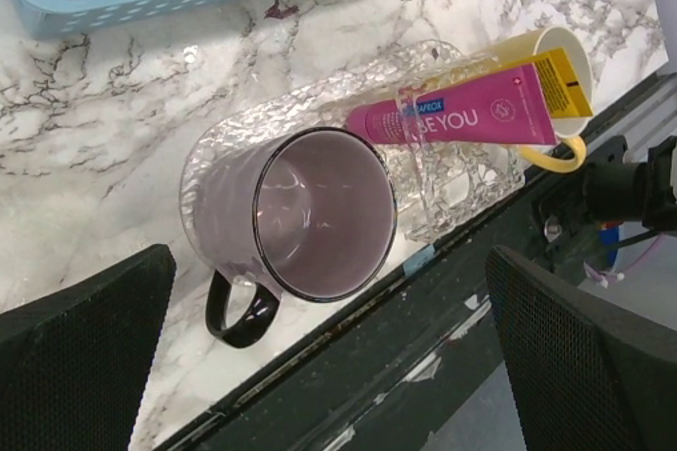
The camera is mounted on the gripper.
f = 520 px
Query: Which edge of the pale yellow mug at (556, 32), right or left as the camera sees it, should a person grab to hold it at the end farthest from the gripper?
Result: Right
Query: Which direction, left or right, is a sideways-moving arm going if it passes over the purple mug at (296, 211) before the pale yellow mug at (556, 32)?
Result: Right
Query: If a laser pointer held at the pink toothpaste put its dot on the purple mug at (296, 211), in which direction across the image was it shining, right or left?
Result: Left
